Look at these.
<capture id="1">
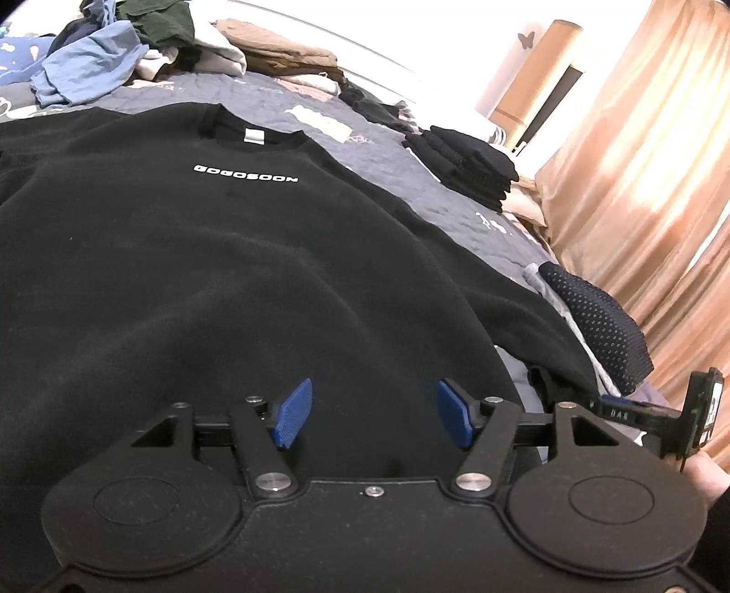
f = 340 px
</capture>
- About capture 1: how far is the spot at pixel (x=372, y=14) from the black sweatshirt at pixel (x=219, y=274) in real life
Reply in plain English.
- The Euclidean distance from the black sweatshirt at pixel (x=219, y=274) to the spot at pixel (x=372, y=14) measures 181.4 cm.
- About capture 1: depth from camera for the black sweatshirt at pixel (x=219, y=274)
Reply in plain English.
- Looking through the camera, the black sweatshirt at pixel (x=219, y=274) is about 23.3 cm away.
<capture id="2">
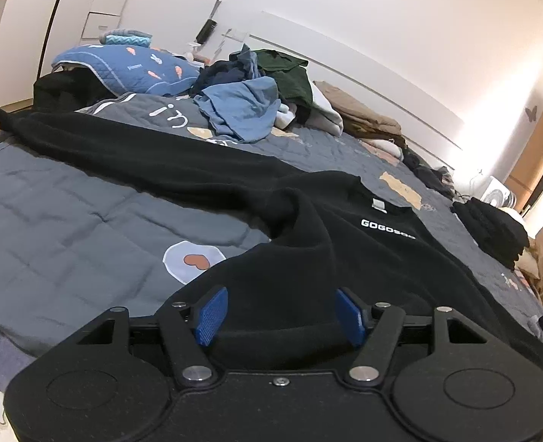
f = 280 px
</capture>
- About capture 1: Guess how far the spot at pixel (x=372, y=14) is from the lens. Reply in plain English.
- The camera sees the spot at pixel (x=372, y=14) at a depth of 130.0 cm.
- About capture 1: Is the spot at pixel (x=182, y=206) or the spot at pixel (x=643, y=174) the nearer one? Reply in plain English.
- Looking at the spot at pixel (x=182, y=206) and the spot at pixel (x=643, y=174), the camera sits closer to the spot at pixel (x=182, y=206).
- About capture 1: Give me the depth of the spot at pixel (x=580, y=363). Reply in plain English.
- The spot at pixel (x=580, y=363) appears at a camera distance of 38.5 cm.
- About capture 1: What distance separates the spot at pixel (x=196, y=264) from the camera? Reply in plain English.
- The z-distance from the camera to the spot at pixel (x=196, y=264) is 23.2 cm.
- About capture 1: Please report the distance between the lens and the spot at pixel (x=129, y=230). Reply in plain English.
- From the lens, the spot at pixel (x=129, y=230) is about 22.1 cm away.
